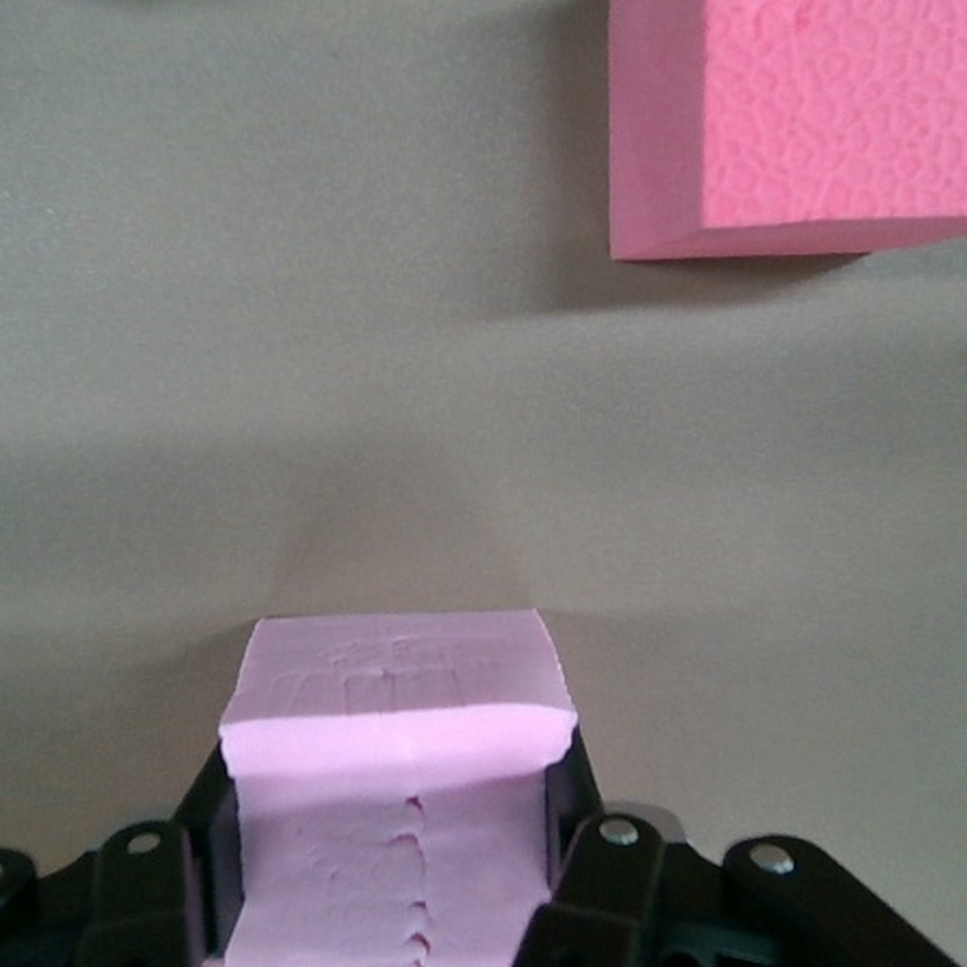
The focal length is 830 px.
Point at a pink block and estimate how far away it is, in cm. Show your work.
Location: (392, 741)
Endpoints: (238, 789), (542, 789)
Size in pixels = 542 - 238 = 304 px
Real size ~ 5.0 cm
Depth = focal length * real size / size in pixels = 830 * 5.0 / 304 = 13.7 cm
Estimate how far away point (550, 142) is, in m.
0.174
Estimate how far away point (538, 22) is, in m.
0.169
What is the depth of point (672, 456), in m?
0.187
